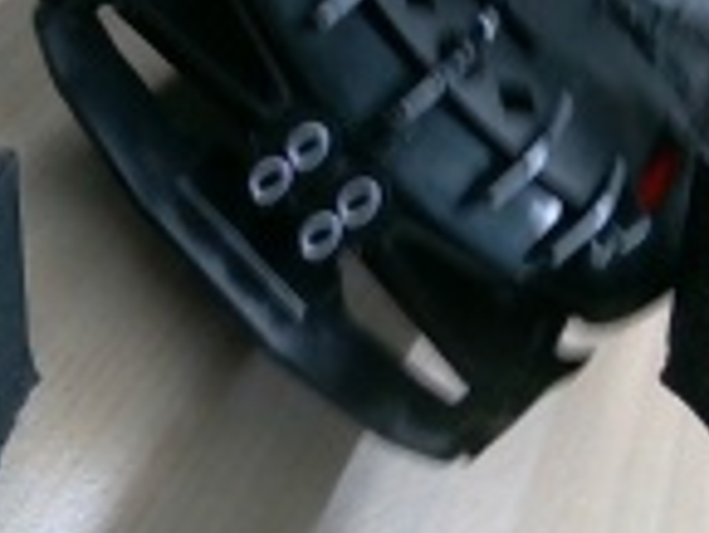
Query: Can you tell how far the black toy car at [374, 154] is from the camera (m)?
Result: approx. 0.091 m
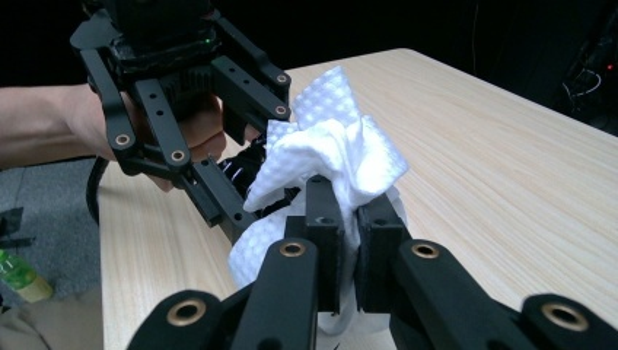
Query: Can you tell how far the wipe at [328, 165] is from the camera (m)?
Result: approx. 0.087 m
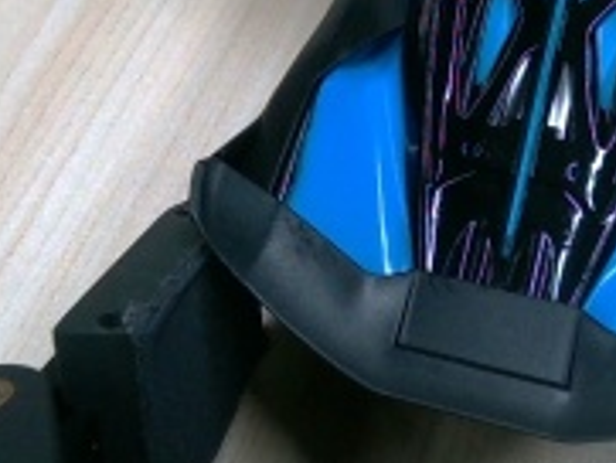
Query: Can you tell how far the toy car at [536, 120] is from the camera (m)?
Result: approx. 0.084 m
